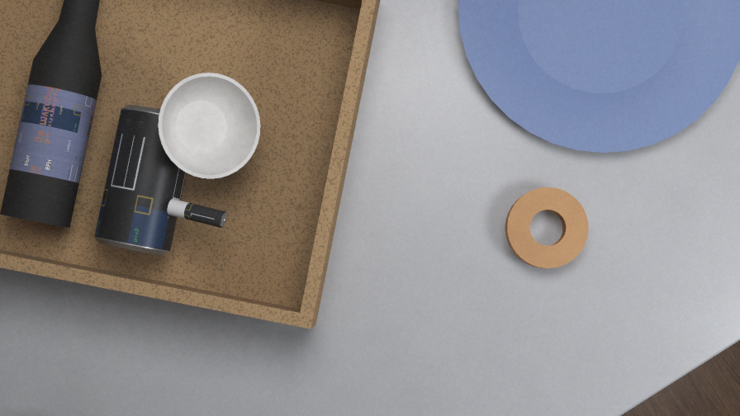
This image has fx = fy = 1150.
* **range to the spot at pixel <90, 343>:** 41 inches.
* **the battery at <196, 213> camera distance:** 38 inches.
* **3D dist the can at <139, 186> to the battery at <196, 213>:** 2 inches.
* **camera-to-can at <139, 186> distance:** 38 inches.
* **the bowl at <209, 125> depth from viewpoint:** 39 inches.
